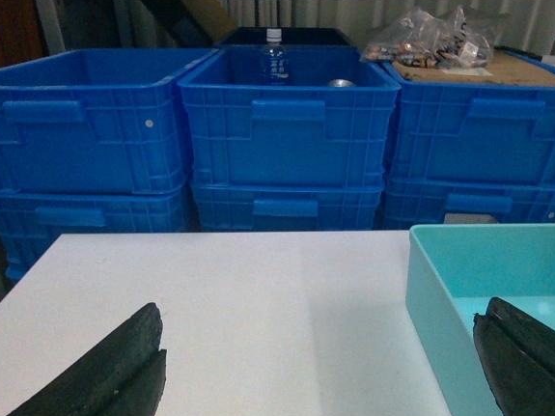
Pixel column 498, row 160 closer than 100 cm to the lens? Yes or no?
Yes
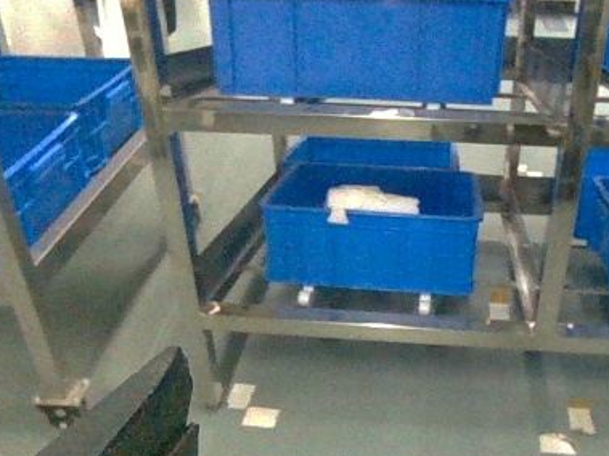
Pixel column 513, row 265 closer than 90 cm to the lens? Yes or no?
No
